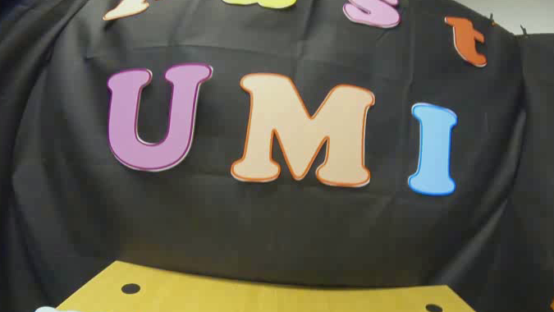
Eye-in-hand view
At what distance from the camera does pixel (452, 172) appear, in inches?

24 inches.

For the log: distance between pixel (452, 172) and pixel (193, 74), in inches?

29 inches.

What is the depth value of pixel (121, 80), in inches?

24 inches.

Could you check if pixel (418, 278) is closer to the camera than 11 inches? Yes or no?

No.

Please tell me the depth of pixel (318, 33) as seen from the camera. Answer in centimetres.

62 centimetres.

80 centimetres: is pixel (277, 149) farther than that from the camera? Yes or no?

No.

